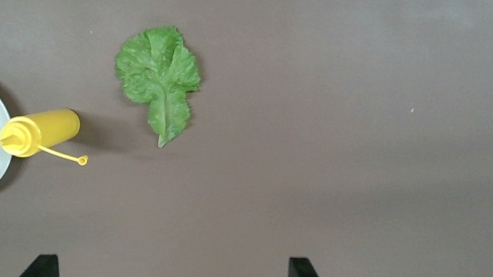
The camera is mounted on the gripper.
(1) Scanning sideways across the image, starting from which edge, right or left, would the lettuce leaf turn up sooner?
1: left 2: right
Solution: 1
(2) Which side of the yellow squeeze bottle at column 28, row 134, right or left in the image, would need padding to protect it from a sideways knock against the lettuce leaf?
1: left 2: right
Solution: 2
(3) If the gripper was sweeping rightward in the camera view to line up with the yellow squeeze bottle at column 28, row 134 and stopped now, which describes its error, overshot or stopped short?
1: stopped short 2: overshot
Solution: 2
